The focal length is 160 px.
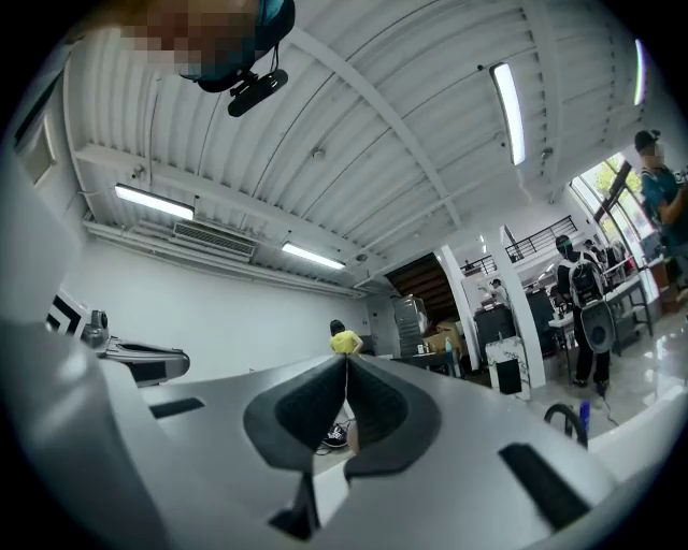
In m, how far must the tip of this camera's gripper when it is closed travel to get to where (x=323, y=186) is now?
2.10

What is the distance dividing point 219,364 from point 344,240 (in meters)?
3.03

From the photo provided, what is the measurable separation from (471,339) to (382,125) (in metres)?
3.26

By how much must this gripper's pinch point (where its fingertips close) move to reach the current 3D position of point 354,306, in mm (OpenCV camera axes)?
(195, 909, 4717)

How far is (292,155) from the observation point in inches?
55.96

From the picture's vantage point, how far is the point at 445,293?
383.6cm

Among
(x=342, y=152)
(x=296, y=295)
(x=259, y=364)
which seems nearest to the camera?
(x=342, y=152)

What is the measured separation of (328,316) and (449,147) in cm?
400.4

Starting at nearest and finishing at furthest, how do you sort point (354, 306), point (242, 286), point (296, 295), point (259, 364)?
point (259, 364) < point (242, 286) < point (296, 295) < point (354, 306)

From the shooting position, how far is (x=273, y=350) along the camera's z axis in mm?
2780

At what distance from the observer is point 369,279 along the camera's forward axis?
384.8cm

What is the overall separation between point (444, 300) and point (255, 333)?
445.4 centimetres

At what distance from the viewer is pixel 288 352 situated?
296.2cm

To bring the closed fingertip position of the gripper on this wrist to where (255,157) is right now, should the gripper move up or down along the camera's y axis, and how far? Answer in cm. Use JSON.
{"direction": "up", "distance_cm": 129.5}

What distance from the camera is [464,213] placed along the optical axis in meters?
2.45

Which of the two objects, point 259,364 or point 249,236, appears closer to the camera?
point 249,236

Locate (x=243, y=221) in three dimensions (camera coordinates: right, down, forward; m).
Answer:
(-1.559, -0.793, 2.112)

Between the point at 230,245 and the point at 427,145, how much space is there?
9.952 ft

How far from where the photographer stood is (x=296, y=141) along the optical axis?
129.4 centimetres

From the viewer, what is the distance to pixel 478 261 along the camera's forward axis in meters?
6.25

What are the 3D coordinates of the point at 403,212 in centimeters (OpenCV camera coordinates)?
(87.4, -98.7, 237.8)

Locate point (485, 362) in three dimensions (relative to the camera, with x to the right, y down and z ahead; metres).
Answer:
(2.290, 1.466, 2.021)

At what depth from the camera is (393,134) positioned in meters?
1.32

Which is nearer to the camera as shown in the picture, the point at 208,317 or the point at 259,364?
the point at 208,317

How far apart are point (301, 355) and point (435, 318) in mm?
3490

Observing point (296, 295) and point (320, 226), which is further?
point (296, 295)

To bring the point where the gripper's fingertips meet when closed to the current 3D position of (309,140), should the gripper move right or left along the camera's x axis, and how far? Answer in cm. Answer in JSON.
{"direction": "left", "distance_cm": 37.8}
